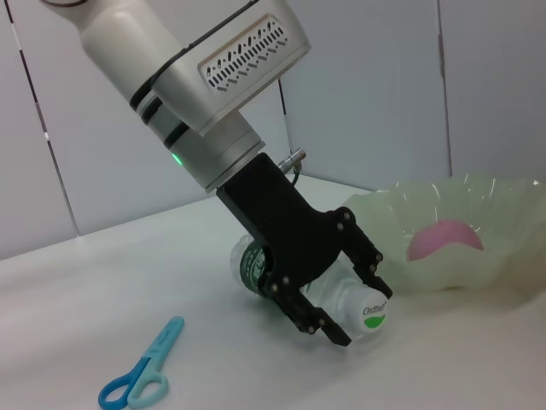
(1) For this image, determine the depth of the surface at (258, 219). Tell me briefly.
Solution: Approximately 34.8 centimeters.
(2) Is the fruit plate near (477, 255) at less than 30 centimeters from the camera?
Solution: Nope
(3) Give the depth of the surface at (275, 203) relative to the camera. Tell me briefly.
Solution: 35.2 centimeters or so.
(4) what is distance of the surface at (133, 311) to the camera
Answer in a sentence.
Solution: The surface at (133, 311) sits about 52.5 centimeters away.
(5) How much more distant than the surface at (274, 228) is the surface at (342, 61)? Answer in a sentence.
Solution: The surface at (342, 61) sits 40.2 centimeters further back.
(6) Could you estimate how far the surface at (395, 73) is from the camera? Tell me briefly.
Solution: Depth: 66.3 centimeters.
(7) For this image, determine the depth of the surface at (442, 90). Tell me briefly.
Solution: About 60.1 centimeters from the camera.
